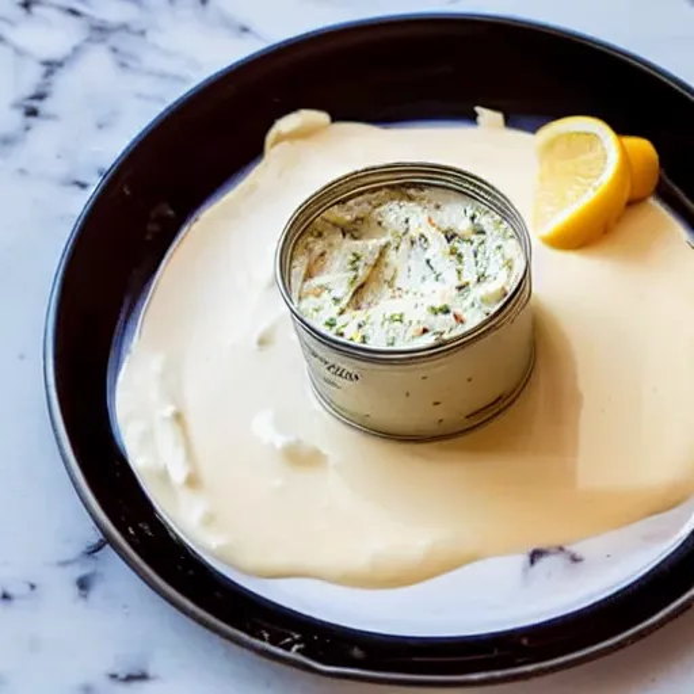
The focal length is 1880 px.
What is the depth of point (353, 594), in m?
0.596
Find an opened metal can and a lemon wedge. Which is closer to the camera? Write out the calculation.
Opened metal can: at (427, 369), depth ≈ 59.0 cm
Lemon wedge: at (579, 180), depth ≈ 66.6 cm
Compare the depths: 59.0 < 66.6
Closer to the camera: opened metal can
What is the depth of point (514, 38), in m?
0.704
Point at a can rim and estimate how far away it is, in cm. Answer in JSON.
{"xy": [403, 178], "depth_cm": 63.0}
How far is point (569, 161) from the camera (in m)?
0.675
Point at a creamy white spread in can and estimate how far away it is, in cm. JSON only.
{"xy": [404, 266], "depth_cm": 61.4}
